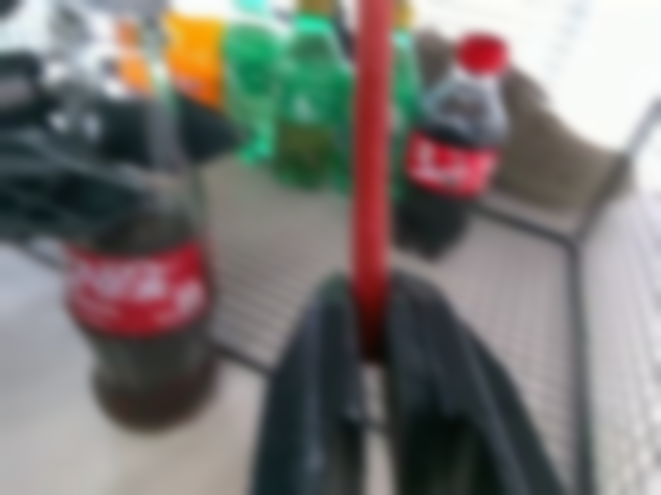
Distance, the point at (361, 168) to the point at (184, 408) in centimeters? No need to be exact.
15

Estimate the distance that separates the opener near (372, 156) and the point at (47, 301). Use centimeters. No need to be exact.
24

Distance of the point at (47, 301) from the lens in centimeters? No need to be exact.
24

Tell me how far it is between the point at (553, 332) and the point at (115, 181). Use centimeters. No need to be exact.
28

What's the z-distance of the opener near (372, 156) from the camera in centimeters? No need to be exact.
8

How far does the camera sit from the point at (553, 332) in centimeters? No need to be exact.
27

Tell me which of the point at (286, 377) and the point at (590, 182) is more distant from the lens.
point at (590, 182)

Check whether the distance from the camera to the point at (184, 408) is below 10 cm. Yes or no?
no

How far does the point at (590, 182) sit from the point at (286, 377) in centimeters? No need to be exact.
41

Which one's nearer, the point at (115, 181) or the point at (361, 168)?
point at (361, 168)

